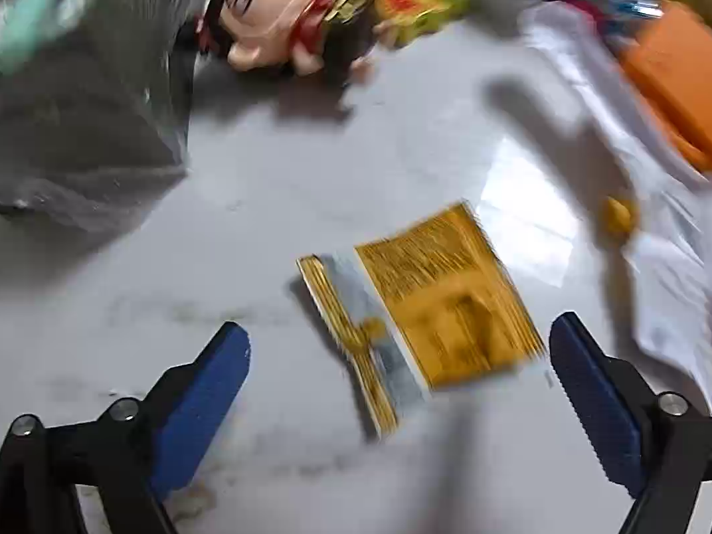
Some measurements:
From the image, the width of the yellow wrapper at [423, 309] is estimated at seven centimetres.
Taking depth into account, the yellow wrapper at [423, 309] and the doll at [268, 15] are fifteen centimetres apart.
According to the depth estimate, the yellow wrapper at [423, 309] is fifteen centimetres from the camera.
